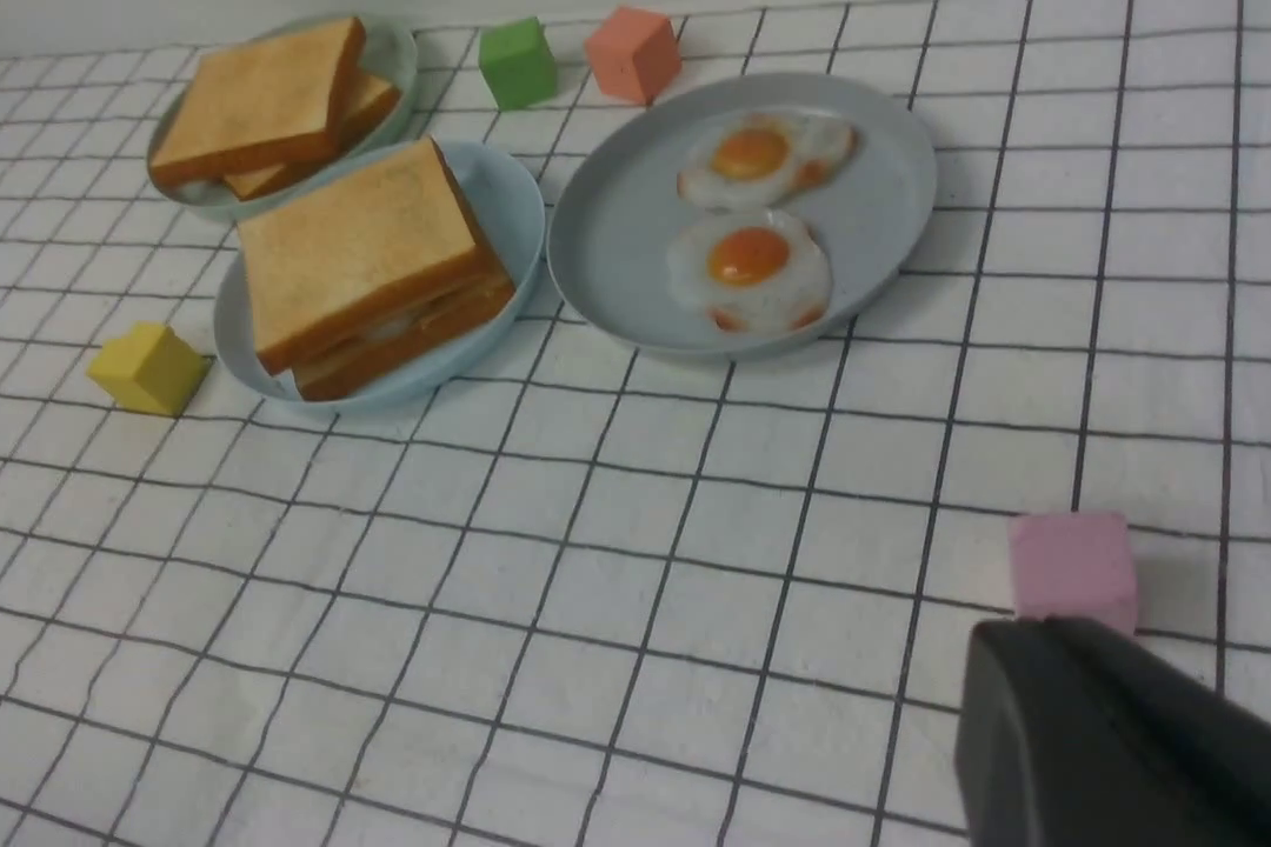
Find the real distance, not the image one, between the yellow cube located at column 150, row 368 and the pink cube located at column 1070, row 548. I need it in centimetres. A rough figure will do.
around 44 cm

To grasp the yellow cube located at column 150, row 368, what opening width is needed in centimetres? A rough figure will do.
around 5 cm

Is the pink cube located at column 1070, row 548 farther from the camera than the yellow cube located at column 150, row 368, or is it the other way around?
the yellow cube

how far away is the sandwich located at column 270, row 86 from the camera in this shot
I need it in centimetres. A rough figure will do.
around 65 cm

